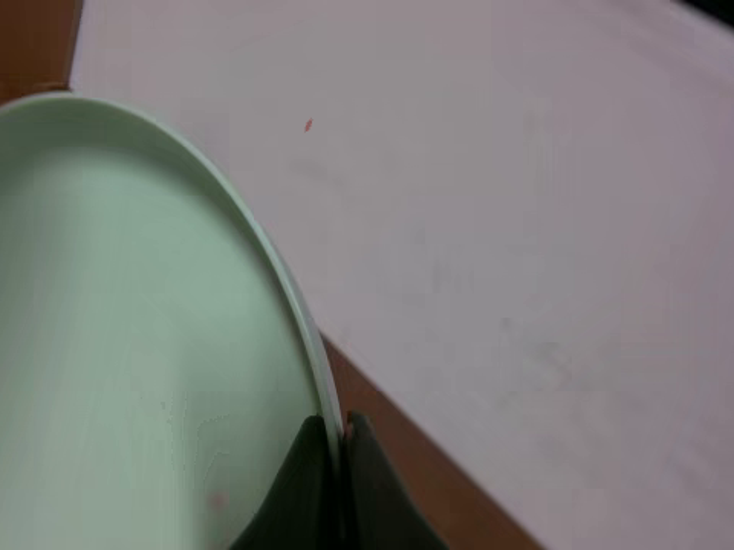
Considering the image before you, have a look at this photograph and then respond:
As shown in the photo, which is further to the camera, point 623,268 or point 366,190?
point 366,190

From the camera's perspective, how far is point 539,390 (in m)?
0.406

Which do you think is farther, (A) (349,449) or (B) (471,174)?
(B) (471,174)

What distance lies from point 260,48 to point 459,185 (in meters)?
0.228

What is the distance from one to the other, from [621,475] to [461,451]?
126 millimetres

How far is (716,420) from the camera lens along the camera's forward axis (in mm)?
352

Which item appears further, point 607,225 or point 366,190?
point 366,190

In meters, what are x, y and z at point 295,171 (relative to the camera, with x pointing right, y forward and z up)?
(-0.068, 0.468, 0.098)

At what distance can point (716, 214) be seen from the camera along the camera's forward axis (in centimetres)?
32.2

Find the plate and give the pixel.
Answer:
[68,352]

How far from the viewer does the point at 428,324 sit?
439 millimetres

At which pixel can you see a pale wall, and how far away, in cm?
(526, 229), 37.7 cm

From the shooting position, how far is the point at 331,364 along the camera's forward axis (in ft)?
1.582

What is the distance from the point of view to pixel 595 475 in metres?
0.403

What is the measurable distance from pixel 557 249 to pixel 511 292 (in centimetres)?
4.8

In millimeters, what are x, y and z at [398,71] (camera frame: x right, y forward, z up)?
(24, 395, 162)

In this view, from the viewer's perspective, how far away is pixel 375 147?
0.420m

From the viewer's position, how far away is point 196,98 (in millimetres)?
507

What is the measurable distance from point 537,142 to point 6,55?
0.580 meters
